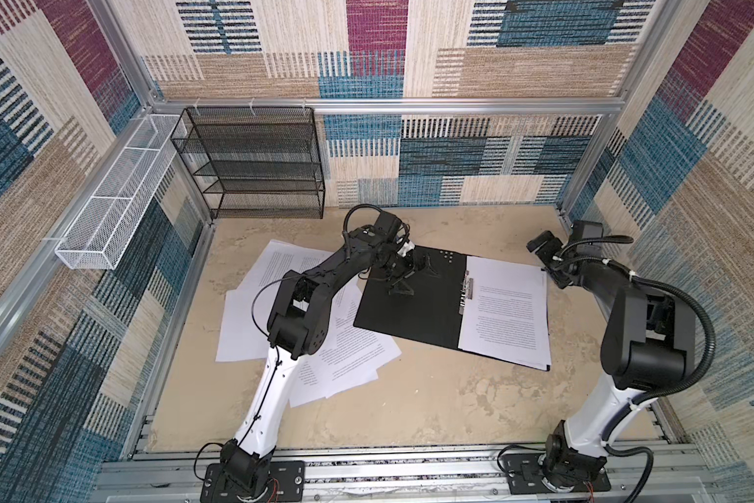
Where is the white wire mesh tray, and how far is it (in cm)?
(156, 142), 91.6 cm
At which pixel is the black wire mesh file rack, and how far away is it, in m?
(247, 161), 1.121 m
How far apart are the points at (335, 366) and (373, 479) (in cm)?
24.8
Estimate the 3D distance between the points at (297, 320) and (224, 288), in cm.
49.5
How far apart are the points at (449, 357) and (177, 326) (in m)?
0.727
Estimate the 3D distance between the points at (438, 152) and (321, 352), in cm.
65.9
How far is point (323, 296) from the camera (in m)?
0.618
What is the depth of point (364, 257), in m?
0.767
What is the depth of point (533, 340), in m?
0.939
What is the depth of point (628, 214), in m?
0.969
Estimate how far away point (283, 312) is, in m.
0.643
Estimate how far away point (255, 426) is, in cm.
64.6
